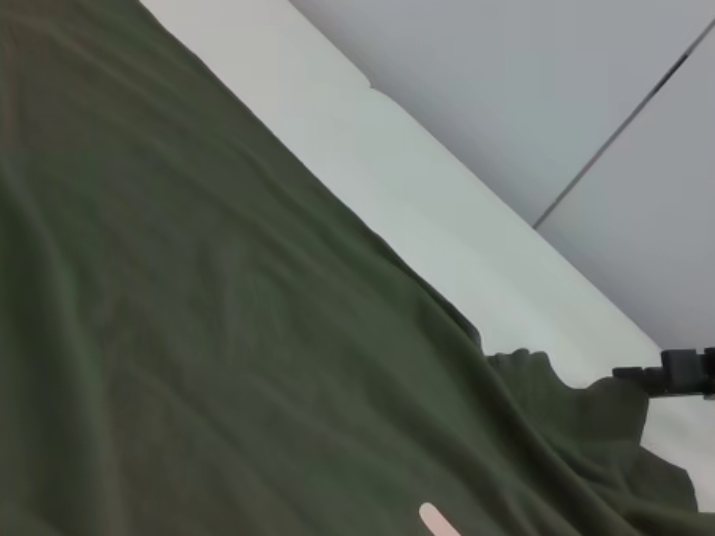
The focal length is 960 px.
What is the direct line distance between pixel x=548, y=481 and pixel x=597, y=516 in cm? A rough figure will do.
3

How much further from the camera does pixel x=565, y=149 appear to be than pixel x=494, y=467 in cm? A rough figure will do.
44

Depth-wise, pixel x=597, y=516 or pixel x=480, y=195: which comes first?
pixel x=597, y=516

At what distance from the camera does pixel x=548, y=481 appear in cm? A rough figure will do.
47

